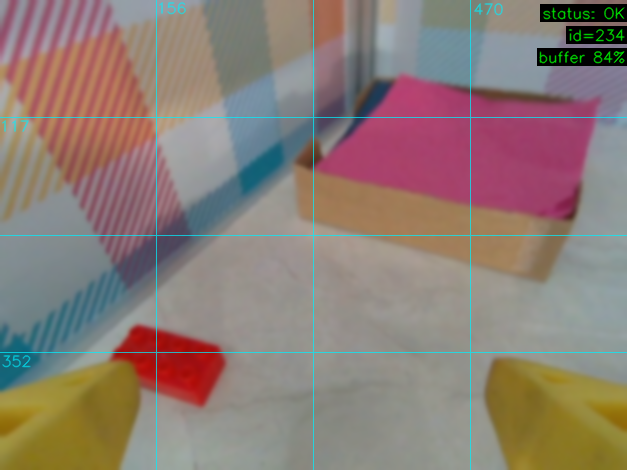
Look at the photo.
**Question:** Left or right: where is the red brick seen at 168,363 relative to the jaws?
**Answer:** Left.

